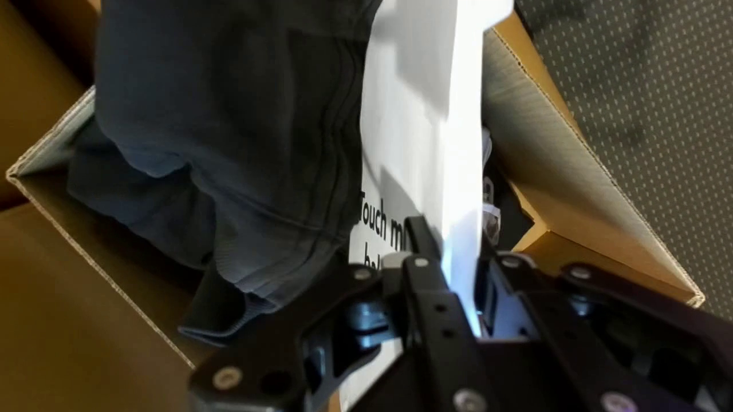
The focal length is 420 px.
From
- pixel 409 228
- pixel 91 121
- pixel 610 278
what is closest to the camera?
pixel 610 278

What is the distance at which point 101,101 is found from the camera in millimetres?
204

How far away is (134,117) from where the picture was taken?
0.679ft

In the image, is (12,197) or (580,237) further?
(580,237)

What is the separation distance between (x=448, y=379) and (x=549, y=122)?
0.856 feet

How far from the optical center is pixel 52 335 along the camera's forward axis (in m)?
0.265

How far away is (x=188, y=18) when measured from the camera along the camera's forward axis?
20.3 centimetres

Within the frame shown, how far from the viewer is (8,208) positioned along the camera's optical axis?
0.980 feet

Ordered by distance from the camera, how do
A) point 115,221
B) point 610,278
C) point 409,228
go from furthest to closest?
1. point 115,221
2. point 409,228
3. point 610,278

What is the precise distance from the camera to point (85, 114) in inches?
11.12

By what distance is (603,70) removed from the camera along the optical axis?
108.2 centimetres

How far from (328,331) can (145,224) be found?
268mm

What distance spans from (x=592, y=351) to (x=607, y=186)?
25.1 cm

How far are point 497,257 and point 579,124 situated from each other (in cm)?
111.1

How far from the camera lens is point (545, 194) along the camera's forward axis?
0.461m

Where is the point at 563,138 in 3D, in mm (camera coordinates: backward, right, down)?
(-295, 137, -48)

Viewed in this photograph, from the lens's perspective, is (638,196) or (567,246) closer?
(567,246)

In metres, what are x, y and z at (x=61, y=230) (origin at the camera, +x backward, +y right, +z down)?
(-0.307, -0.225, 0.018)

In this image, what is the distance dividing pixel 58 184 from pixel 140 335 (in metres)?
0.133

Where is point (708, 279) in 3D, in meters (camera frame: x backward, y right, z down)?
(-1.235, 0.995, 0.215)

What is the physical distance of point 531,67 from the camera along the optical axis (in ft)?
1.887

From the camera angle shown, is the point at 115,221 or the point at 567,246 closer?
the point at 115,221

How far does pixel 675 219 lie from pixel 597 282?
133.2 cm
